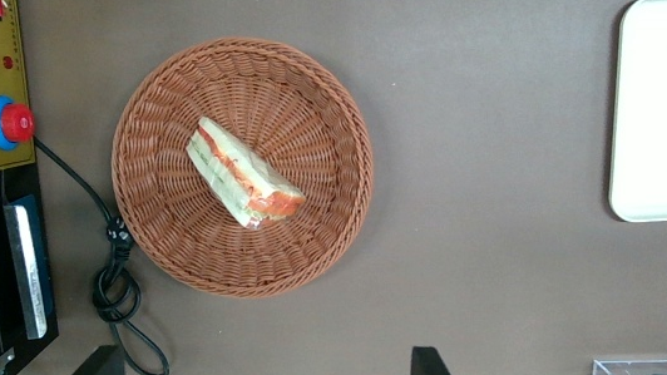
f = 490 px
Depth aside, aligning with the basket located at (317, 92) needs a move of 3 cm right and 11 cm up.
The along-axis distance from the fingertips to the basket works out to 40 cm.
